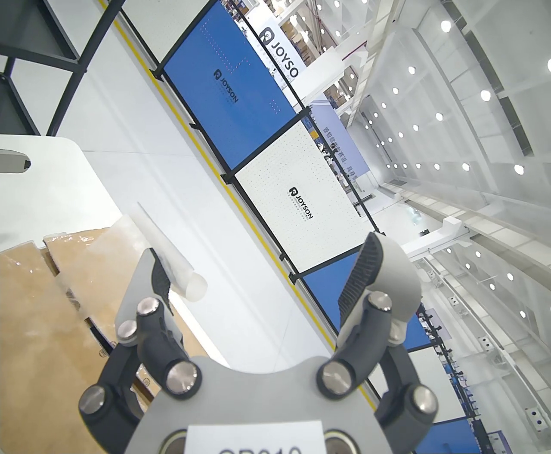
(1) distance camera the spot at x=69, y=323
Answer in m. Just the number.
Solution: 0.24
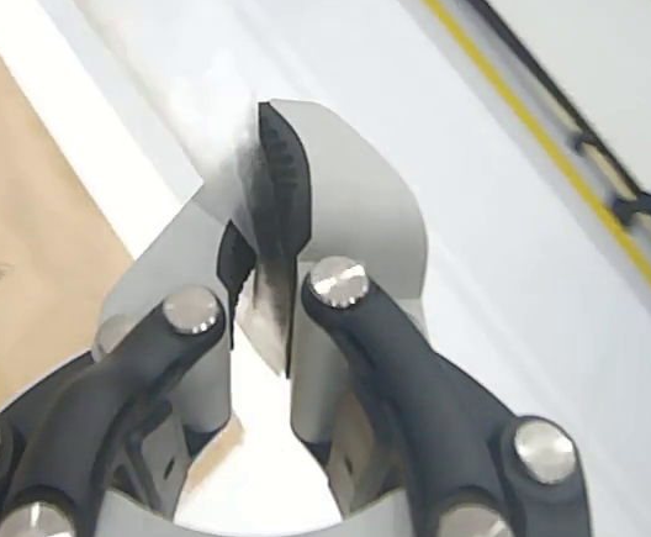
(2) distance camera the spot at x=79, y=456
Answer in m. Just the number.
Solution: 0.07
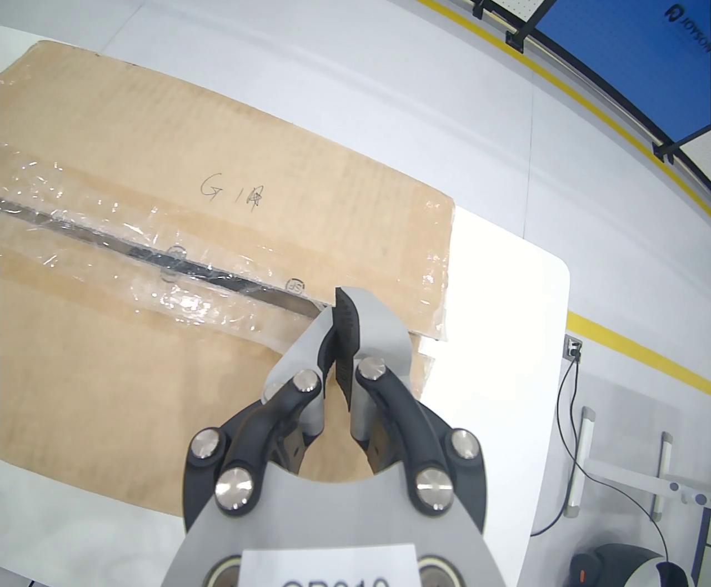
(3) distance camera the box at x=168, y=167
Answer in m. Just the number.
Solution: 0.15
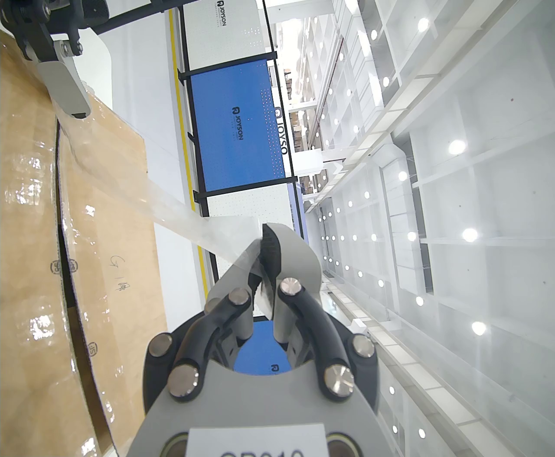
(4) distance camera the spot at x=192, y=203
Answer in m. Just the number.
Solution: 2.24
